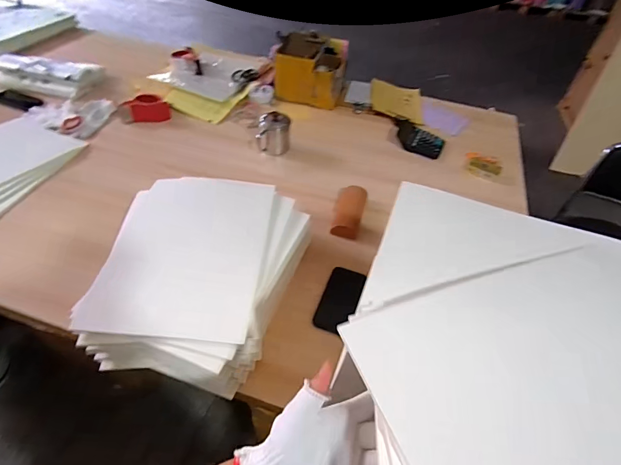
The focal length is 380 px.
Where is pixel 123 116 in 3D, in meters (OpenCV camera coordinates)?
(-0.582, -0.360, 1.174)

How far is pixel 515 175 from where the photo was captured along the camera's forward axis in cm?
110.8

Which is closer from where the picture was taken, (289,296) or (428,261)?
(428,261)

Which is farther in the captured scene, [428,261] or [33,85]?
[33,85]

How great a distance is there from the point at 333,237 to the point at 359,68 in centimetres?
210.6

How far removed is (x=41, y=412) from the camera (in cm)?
145.1

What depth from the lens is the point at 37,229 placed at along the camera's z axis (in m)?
0.914

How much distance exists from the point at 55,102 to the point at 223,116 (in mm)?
541

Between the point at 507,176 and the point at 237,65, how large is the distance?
1.055 meters

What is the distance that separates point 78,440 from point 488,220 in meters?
1.582

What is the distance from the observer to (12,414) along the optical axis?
140.3 centimetres

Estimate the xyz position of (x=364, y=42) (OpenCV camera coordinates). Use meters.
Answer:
(0.367, -1.304, 2.584)

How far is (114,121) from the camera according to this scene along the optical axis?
46.14 inches

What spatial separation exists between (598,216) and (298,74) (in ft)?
3.783

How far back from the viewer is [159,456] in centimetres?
135.3

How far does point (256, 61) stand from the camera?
152.7 centimetres

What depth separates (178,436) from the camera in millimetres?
1401

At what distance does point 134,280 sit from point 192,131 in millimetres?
678

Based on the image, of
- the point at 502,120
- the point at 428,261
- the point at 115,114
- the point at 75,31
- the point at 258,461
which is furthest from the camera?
the point at 75,31

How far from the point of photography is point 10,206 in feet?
2.974

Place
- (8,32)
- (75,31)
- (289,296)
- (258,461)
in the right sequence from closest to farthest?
(258,461), (289,296), (8,32), (75,31)

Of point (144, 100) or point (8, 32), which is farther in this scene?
point (8, 32)

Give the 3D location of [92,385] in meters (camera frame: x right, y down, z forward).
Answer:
(-0.855, 0.601, 1.479)
